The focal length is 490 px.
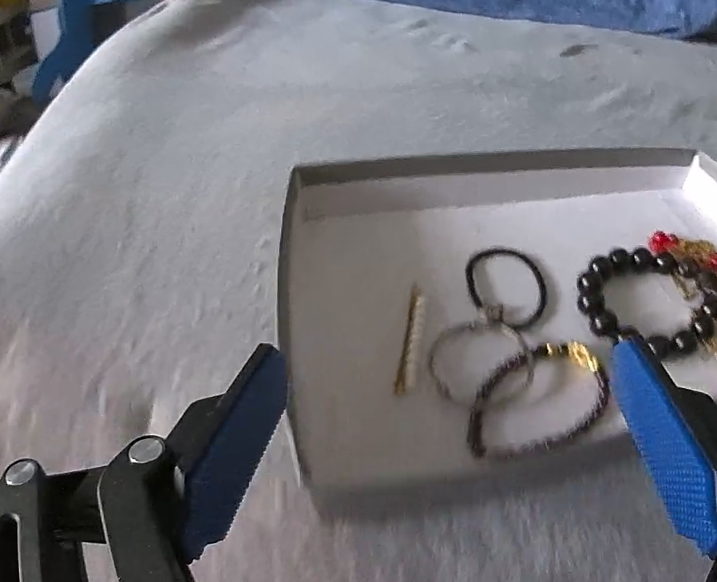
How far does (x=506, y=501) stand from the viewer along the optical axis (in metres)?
0.166

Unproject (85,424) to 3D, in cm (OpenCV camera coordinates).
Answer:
(-12.6, 6.3, 19.4)

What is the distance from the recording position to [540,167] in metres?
0.286

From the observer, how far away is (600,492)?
16.2 cm

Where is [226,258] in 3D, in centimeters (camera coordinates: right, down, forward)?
(-7.5, -1.7, 27.2)

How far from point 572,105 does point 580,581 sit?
0.440 metres

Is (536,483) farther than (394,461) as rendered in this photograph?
No

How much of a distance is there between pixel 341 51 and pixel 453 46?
0.471 ft

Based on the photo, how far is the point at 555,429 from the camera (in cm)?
18.5

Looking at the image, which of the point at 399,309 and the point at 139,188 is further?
the point at 139,188

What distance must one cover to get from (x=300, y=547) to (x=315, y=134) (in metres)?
0.310

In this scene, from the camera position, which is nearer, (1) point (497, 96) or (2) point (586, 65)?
(1) point (497, 96)

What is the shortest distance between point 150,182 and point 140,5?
165.3 centimetres

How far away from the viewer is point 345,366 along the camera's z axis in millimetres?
217

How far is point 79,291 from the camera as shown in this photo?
0.248 metres

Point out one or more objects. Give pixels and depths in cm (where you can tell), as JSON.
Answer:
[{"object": "black bead bracelet", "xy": [651, 299]}, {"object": "gold bar clip", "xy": [409, 350], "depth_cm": 22.1}, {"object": "black hair tie", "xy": [506, 287]}, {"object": "grey bed", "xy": [132, 188], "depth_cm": 32.0}]

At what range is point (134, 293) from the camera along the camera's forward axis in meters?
0.251

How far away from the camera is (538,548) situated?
0.496 ft
